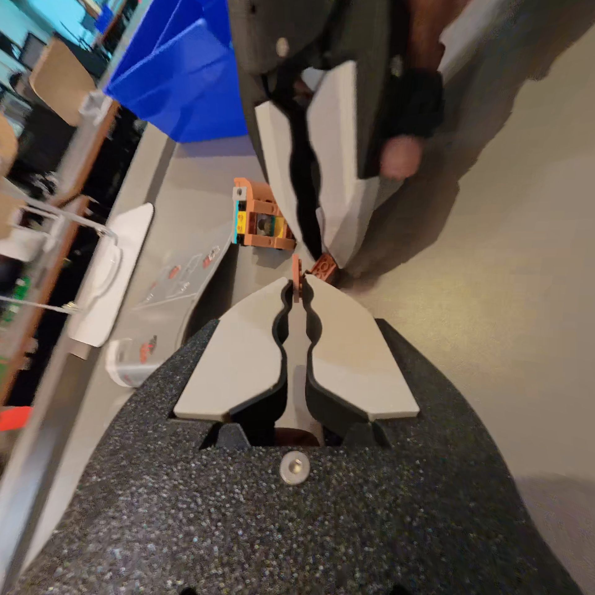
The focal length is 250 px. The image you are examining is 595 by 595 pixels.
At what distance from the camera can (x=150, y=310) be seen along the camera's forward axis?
9.38 inches

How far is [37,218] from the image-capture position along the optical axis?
1594mm

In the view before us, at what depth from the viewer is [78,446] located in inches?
11.83

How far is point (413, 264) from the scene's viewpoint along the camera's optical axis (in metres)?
0.148

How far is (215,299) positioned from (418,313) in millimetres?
178

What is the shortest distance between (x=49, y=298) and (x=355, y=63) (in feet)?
6.338

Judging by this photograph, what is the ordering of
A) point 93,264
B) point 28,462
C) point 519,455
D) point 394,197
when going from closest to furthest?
point 519,455 < point 394,197 < point 28,462 < point 93,264

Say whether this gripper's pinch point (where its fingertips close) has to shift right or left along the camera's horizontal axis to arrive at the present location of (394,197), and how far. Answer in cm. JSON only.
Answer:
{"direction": "right", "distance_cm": 6.6}

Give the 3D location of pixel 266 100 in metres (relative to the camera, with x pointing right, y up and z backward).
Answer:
(-0.016, 0.104, -0.131)

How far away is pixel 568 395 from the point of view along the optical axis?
9.9 cm

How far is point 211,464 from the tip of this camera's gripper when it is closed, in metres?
0.105

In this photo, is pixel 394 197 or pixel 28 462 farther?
pixel 28 462

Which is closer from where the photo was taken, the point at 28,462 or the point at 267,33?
the point at 267,33

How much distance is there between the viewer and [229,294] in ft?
0.761

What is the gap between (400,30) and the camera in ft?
0.279

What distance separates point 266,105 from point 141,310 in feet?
0.707

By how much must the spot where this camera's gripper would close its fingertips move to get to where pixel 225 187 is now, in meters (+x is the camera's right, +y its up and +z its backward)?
(-0.085, 0.121, -0.150)

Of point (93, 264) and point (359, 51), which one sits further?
point (93, 264)

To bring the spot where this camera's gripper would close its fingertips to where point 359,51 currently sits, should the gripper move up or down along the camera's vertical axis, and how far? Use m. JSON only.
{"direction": "up", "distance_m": 0.079}

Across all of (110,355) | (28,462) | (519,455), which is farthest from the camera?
(28,462)

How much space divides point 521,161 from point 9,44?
7.325m

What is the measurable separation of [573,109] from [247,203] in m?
0.189

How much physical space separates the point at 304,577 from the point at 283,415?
131mm

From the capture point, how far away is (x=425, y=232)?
0.490ft

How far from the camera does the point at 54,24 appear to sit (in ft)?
13.635

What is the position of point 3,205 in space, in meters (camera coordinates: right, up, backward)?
(-1.486, 0.465, -1.262)

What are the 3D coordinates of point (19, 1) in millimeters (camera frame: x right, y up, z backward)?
(-4367, 4639, -3915)
